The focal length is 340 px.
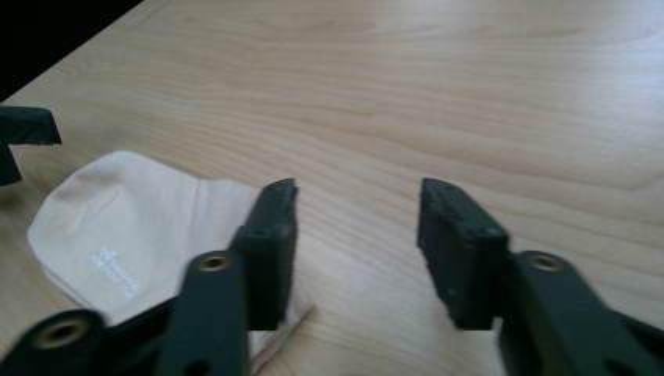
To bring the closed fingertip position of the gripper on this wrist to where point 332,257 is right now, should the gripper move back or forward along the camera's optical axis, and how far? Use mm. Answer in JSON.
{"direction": "forward", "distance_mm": 40}

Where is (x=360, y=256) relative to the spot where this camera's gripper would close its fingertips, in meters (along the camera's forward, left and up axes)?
(0.036, -0.004, -0.023)

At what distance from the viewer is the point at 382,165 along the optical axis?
0.577 ft

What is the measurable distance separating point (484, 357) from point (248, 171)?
15.1 centimetres

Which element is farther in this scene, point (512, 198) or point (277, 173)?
point (277, 173)

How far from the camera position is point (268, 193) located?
92mm

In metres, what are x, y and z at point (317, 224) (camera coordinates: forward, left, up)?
(0.165, 0.007, -0.018)

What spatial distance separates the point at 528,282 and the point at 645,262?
91mm

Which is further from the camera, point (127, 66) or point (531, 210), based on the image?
point (127, 66)

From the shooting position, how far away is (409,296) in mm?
132

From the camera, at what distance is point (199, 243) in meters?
0.163

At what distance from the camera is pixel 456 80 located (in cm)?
19.9

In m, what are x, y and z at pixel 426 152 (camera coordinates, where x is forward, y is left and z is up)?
(0.173, -0.048, 0.018)

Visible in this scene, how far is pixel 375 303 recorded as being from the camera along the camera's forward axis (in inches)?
5.29

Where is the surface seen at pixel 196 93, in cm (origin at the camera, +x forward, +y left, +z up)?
(28.2, 11.2, 7.8)

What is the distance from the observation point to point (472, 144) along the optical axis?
16.7cm

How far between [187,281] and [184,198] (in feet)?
0.417

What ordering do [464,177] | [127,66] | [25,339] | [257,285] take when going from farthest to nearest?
[127,66]
[464,177]
[257,285]
[25,339]

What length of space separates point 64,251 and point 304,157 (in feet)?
0.482

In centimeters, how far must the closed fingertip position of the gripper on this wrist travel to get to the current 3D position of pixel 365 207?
5.2

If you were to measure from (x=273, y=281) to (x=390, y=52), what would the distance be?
206 mm

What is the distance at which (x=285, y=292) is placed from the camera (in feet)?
0.259

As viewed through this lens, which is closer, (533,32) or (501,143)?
(501,143)

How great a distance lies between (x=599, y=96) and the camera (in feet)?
0.536

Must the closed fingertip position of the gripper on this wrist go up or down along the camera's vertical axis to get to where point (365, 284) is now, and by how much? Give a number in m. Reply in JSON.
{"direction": "down", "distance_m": 0.033}

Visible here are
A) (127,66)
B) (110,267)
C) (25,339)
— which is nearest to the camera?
(25,339)
